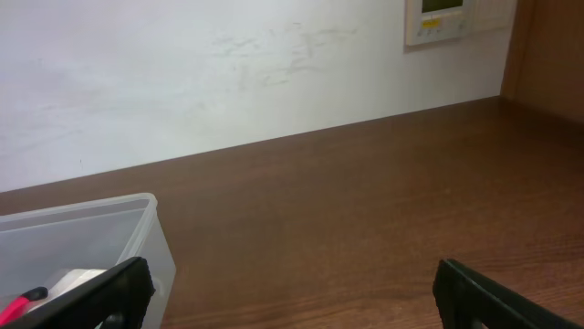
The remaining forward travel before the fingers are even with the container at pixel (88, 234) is 18 centimetres.
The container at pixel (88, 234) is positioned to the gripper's left.
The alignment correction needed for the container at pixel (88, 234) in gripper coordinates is 21 centimetres to the left and 12 centimetres down.
